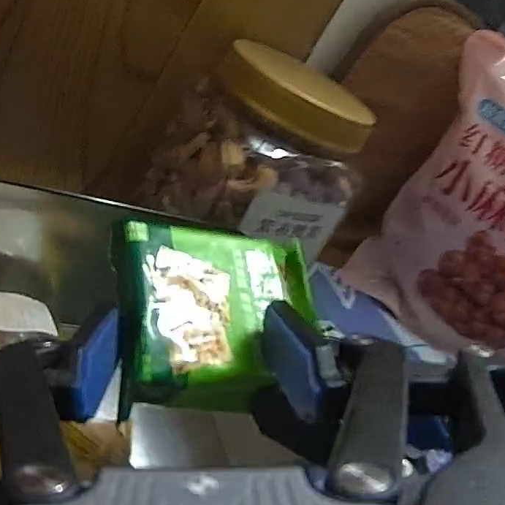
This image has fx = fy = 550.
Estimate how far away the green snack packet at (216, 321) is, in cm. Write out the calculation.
Actual size ≈ 5.4 cm
Endpoints: (213, 230), (220, 410)
Size in the image = √((220 − 213)² + (410 − 230)²) = 180 px
Distance from the camera = focal length × actual size / size in the image = 550 × 5.4 / 180 = 16.5 cm
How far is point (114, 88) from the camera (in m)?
0.313
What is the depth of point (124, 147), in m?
0.345
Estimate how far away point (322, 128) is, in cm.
26.3
